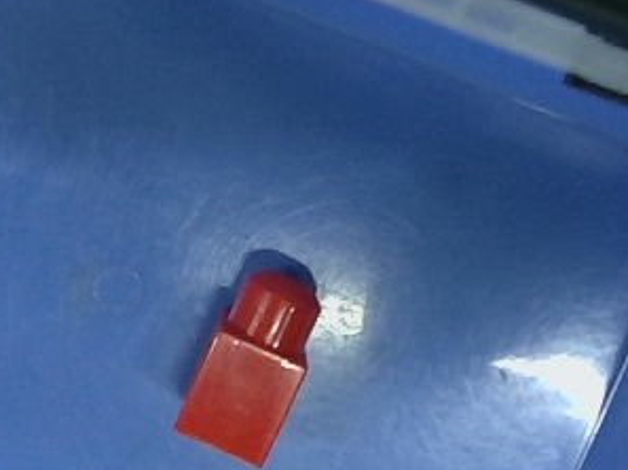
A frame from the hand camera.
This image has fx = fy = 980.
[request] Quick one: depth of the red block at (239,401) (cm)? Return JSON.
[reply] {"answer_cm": 31}
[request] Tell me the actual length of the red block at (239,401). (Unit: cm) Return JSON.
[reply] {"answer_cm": 6}
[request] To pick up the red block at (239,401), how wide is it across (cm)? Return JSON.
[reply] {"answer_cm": 3}
